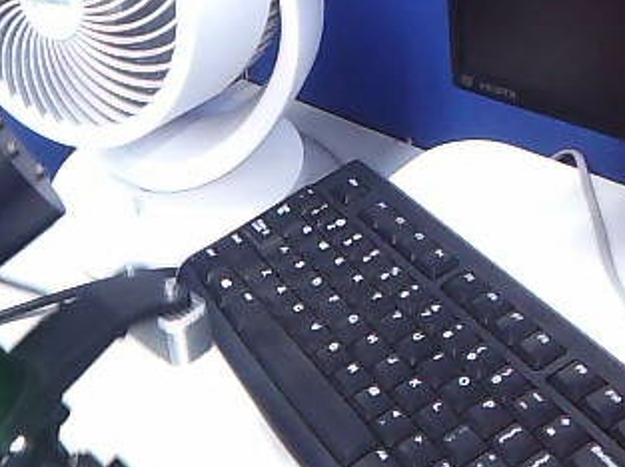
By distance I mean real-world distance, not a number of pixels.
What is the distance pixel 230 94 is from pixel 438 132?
15.2 cm

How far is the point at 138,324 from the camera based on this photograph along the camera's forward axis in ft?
1.252

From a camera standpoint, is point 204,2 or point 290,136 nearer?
point 204,2

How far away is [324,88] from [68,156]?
22.1cm

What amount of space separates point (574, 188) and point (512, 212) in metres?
0.043

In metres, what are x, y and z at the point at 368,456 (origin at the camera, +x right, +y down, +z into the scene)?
(0.027, 0.108, 0.444)

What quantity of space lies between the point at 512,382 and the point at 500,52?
0.521 feet

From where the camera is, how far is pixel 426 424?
0.451 meters

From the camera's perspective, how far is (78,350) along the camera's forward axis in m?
0.357

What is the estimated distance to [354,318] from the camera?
0.514m

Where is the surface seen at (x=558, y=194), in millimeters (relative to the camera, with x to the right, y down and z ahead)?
(154, -24, 602)

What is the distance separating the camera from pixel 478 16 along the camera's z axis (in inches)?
17.47

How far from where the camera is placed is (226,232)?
637 millimetres

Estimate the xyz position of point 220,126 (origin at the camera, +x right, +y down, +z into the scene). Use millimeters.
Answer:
(-64, -74, 628)

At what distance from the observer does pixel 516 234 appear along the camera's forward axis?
57.9 cm

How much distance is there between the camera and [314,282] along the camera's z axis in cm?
54.1

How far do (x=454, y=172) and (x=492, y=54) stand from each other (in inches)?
7.34

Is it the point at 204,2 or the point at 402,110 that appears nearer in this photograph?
the point at 204,2

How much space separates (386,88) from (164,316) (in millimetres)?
348

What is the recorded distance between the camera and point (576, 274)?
546mm
